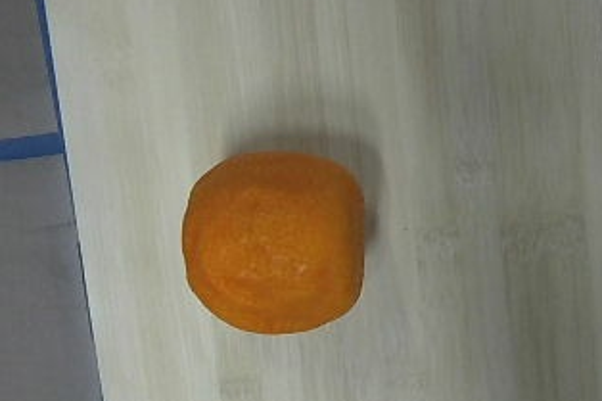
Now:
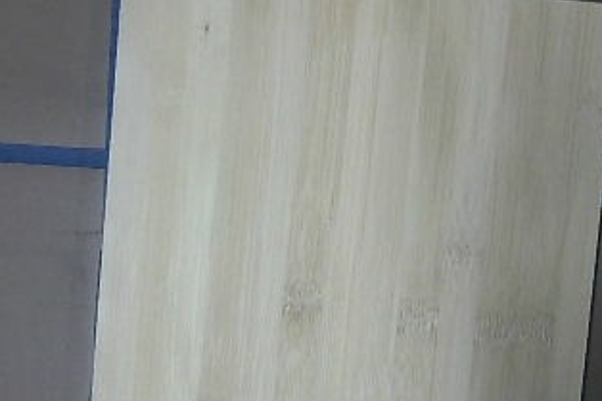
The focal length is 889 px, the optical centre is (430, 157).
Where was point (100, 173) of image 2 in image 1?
[59, 159]
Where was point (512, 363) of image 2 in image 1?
[546, 275]
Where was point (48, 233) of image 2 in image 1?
[17, 235]
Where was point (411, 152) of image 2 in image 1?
[395, 71]
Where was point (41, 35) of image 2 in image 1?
out of view
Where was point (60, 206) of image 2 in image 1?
[23, 204]
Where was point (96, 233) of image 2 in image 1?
[70, 225]
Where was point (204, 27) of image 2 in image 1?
out of view
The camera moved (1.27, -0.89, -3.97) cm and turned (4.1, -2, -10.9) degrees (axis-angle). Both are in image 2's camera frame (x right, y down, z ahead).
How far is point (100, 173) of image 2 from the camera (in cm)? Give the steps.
Same point in image 1: (59, 159)
Lens distortion: small
Without the rotation = (59, 159) rotated by (-4.1, 2, 10.9) degrees = (95, 155)
Disparity in y = 155 − 173 = -18 px
Pixels from centre = 155 − 157 = -2 px
Depth = (focal length × move down − pixels from centre × move ahead) ÷ disparity = (889 × (-0.89) − (-2) × (-3.97)) ÷ (-18) = (-791.21 − 7.94) ÷ (-18) = -799.15 ÷ (-18) = 44.4 cm
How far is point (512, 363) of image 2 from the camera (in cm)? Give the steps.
Same point in image 1: (546, 275)
Lens distortion: small
Without the rotation = (546, 275) rotated by (-4.1, 2, 10.9) degrees = (548, 364)
Disparity in x = 548 − 512 = 36 px
Pixels from centre = 548 − 430 = 118 px
Depth = (focal length × move right − pixels from centre × move ahead) ÷ disparity = (889 × 1.27 − 118 × (-3.97)) ÷ 36 = (1129.03 − (-468.46)) ÷ 36 = 1597.49 ÷ 36 = 44.4 cm
